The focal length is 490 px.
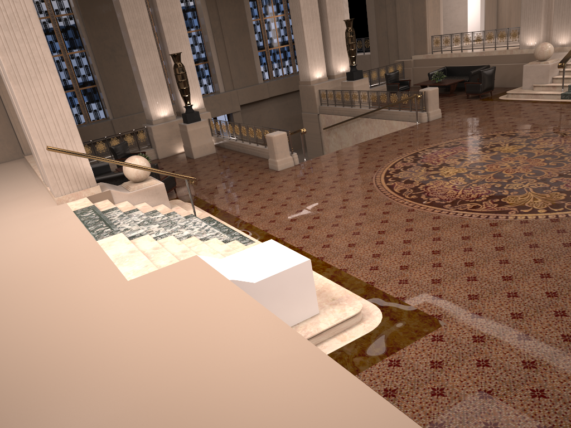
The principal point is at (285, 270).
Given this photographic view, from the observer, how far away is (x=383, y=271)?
20.6ft

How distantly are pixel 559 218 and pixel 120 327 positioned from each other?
5941 millimetres

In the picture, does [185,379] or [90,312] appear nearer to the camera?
[185,379]

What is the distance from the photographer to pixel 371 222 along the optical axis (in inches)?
307

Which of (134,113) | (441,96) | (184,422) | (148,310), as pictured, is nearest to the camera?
(184,422)

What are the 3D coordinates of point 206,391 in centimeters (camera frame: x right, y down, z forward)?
(-52, 79, 322)

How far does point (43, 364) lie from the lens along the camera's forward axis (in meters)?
3.84

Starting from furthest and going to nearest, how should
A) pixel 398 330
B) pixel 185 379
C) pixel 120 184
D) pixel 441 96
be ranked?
pixel 441 96 → pixel 120 184 → pixel 398 330 → pixel 185 379

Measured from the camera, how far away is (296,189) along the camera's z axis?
32.8 feet

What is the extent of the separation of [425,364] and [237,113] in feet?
66.8

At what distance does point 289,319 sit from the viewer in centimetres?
519

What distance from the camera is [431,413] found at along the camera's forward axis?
4018 mm

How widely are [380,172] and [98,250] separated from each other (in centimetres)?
616

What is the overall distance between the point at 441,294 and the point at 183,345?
10.3ft

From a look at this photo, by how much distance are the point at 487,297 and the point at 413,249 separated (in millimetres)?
1533

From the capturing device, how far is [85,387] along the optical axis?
11.4 ft

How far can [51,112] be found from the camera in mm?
7721

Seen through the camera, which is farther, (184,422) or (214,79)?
(214,79)

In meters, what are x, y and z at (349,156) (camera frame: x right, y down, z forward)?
(1.52, -2.68, 11.56)

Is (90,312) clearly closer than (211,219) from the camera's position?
Yes

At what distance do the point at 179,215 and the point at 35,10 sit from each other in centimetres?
361

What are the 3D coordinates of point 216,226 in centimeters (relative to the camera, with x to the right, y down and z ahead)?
(-117, -75, 838)

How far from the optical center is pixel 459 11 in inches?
903
